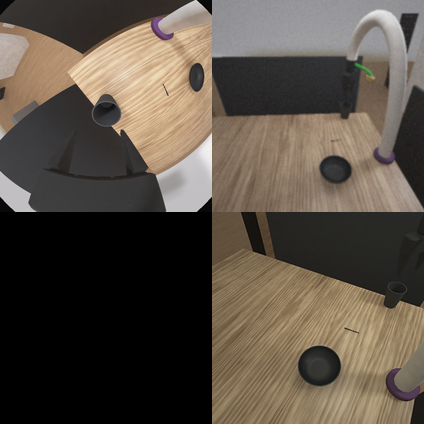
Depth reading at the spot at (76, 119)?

0.588 metres.

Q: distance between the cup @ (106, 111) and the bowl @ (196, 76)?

Somewhere around 0.450 metres.

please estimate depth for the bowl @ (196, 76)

The depth is 0.228 metres.

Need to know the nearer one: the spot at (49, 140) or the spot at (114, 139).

The spot at (49, 140) is closer to the camera.

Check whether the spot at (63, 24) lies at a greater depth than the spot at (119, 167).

no

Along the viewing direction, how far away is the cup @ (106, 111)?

That's 0.274 metres.

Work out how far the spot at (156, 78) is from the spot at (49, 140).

Roughly 0.498 metres in a straight line.

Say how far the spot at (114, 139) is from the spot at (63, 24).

Looks like 1.106 metres.

